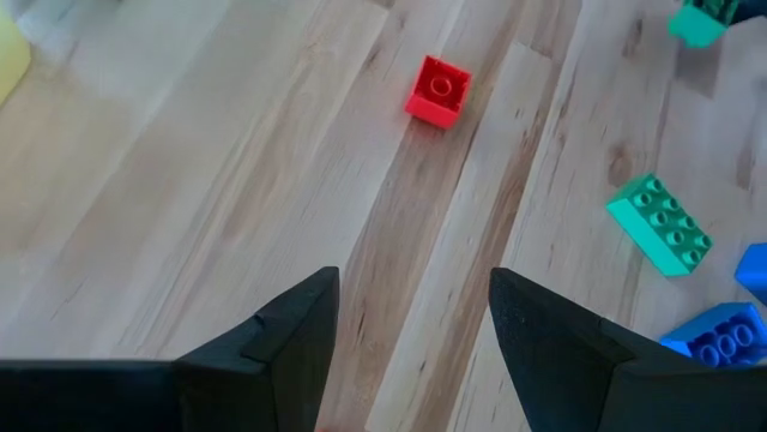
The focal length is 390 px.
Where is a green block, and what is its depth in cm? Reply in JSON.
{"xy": [648, 211], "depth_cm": 25.2}
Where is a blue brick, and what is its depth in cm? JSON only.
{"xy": [723, 336], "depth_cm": 24.0}
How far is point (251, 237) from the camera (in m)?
0.213
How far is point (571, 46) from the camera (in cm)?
29.7
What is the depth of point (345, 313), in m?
0.215
